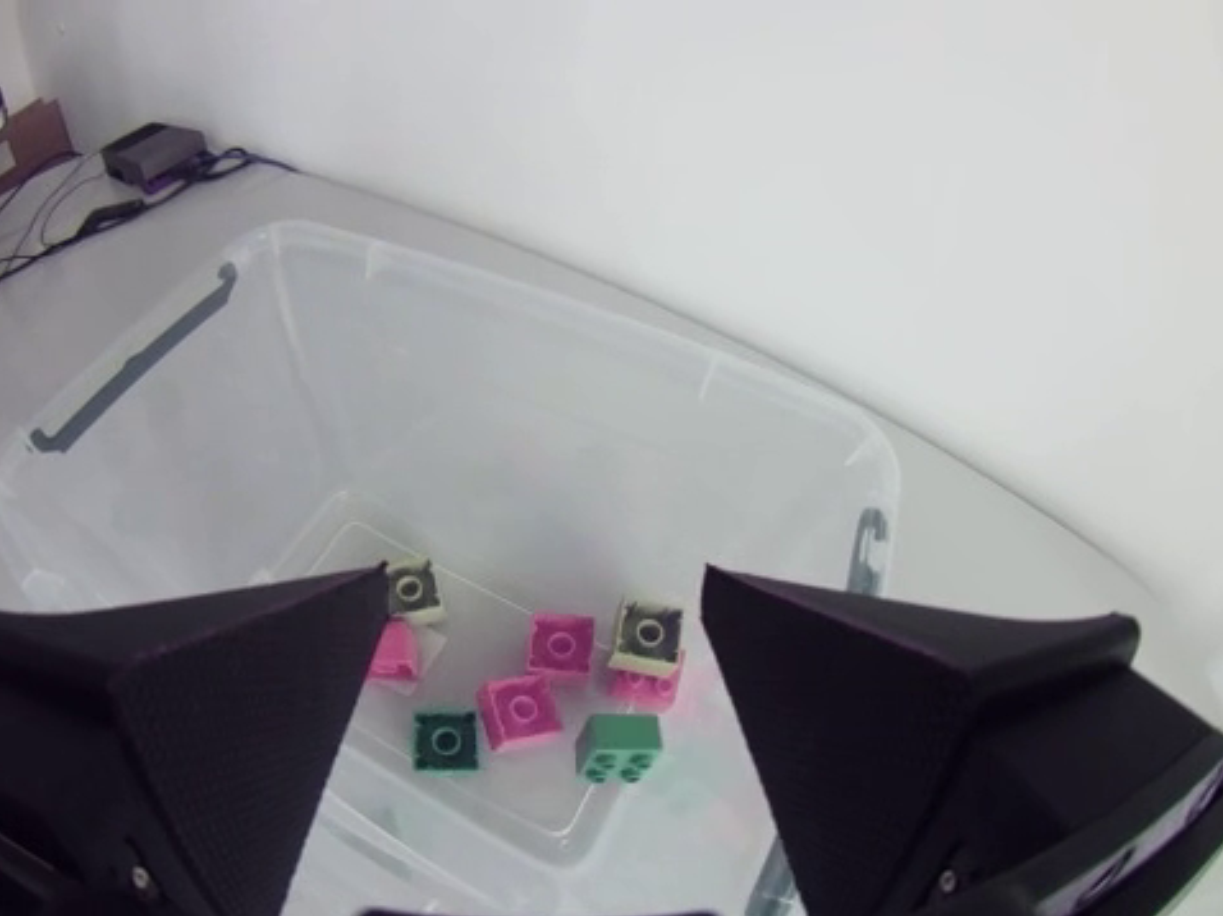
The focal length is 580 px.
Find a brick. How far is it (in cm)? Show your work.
Pixel: (559, 648)
Edge pixels: (528, 646), (592, 646)
Span in the image = 592 - 528 = 64 px
Real span ≈ 3.2 cm
Depth = focal length · real span / span in the image = 580 · 3.2 / 64 = 29.0 cm
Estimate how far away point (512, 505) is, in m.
0.290
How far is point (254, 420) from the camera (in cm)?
27.0
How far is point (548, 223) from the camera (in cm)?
52.5
